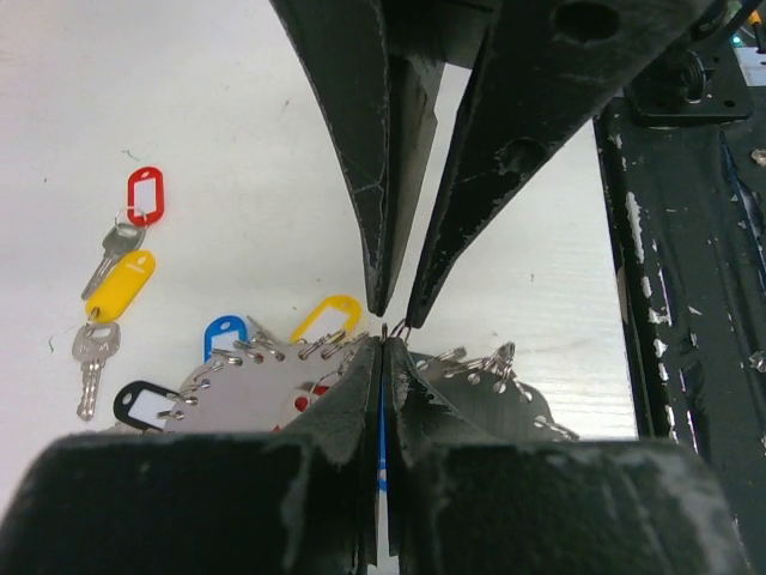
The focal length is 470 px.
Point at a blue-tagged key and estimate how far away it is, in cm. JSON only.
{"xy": [228, 328], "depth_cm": 24.7}
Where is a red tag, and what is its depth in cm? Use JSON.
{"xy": [145, 182], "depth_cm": 30.0}
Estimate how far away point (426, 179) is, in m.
0.28
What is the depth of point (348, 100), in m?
0.09
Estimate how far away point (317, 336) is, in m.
0.24
